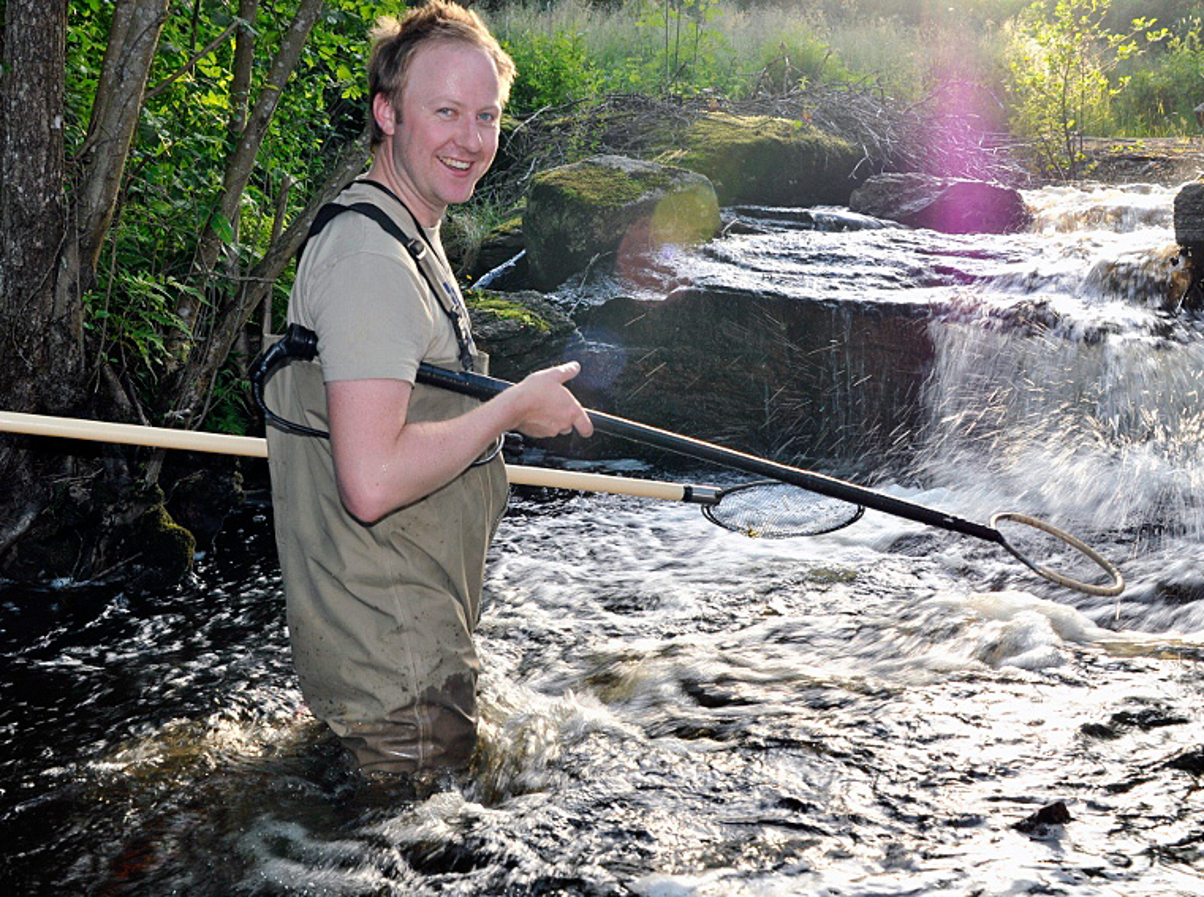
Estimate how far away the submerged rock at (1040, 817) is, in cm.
289.8
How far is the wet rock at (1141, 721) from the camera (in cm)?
346.3
